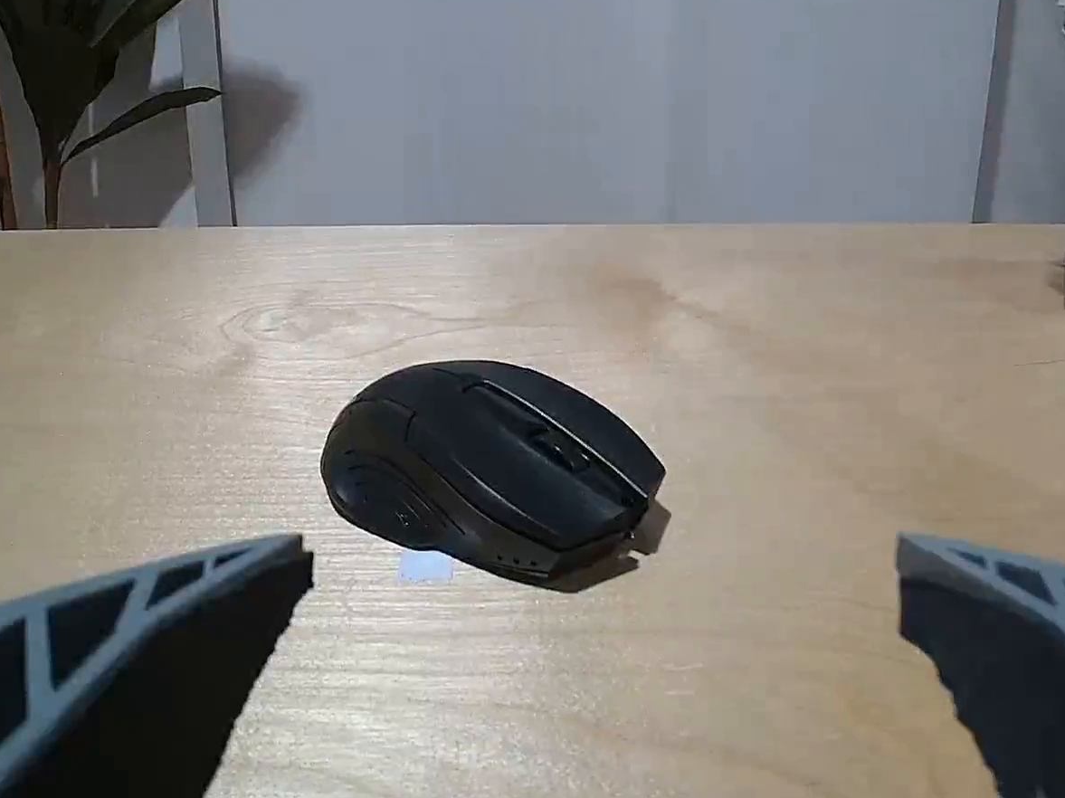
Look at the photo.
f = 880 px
To fit around the black mouse at (494, 465), the fingers should spread 6.2 cm.
